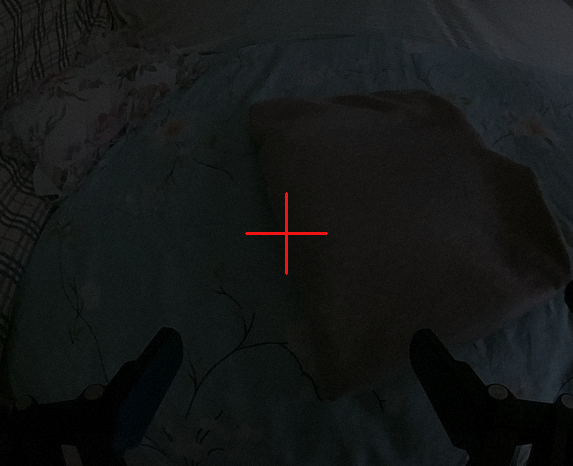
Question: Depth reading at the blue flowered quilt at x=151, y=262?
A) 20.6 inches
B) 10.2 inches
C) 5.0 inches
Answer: B) 10.2 inches

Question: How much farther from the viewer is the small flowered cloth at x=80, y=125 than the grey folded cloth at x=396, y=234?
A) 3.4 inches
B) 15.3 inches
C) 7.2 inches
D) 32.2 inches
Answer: C) 7.2 inches

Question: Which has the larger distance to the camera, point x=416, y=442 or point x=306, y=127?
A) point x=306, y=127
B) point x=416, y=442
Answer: A) point x=306, y=127

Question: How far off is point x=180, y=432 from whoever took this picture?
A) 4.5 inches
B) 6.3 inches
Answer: B) 6.3 inches

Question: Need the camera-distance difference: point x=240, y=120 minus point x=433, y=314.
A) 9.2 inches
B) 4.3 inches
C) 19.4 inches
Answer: A) 9.2 inches

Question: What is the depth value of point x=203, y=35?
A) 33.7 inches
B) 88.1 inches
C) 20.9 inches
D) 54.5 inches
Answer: C) 20.9 inches

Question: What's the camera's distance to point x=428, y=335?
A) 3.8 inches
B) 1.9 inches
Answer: A) 3.8 inches

